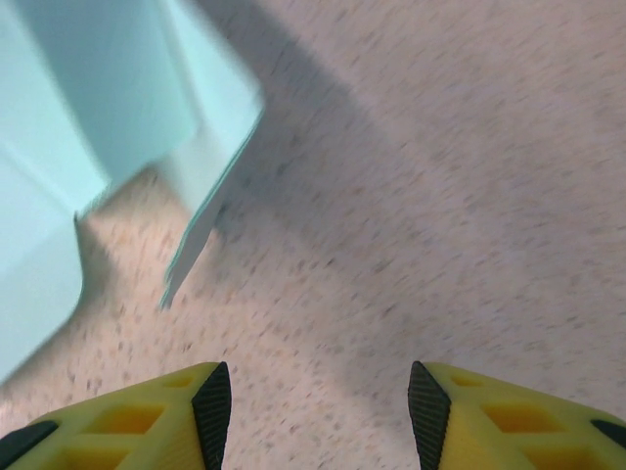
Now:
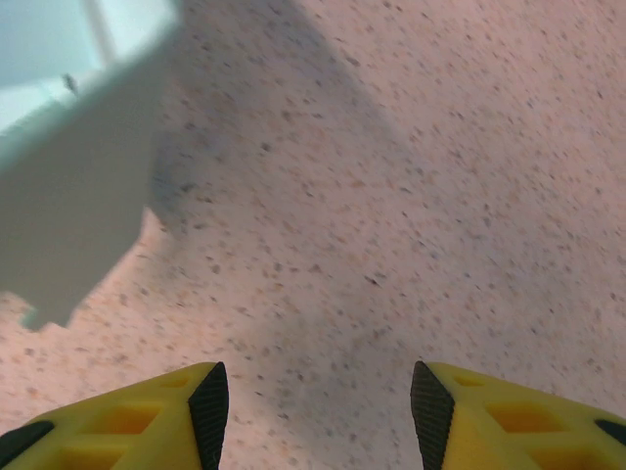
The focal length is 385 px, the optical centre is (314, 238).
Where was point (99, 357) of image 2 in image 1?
[172, 346]
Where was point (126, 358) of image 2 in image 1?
[191, 346]
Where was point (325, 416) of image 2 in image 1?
[351, 379]
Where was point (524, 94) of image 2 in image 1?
[496, 94]
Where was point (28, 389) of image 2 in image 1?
[124, 373]
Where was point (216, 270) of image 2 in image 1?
[253, 271]
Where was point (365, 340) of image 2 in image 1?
[377, 316]
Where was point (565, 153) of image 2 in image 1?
[538, 141]
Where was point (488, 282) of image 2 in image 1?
[478, 259]
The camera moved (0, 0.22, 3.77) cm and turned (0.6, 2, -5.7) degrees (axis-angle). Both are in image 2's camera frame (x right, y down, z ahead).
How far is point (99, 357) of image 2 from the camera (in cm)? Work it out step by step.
Match in image 1: (172, 346)
Lens distortion: small
With the camera's turn undone = (172, 346) rotated by (-0.6, -2, 5.7) degrees = (146, 336)
Shift in x = 146 − 99 = 47 px
Pixels from centre = 146 − 314 = -168 px
Depth = (focal length × move right − pixels from centre × move ahead) ÷ shift = (385 × 0 − (-168) × 3.77) ÷ 47 = (0 − (-633.36)) ÷ 47 = 633.36 ÷ 47 = 13.5 cm
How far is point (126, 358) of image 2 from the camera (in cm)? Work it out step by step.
Match in image 1: (191, 346)
Lens distortion: small
With the camera's turn undone = (191, 346) rotated by (-0.6, -2, 5.7) degrees = (165, 338)
Shift in x = 165 − 126 = 39 px
Pixels from centre = 165 − 314 = -149 px
Depth = (focal length × move right − pixels from centre × move ahead) ÷ shift = (385 × 0 − (-149) × 3.77) ÷ 39 = (0 − (-561.73)) ÷ 39 = 561.73 ÷ 39 = 14.4 cm
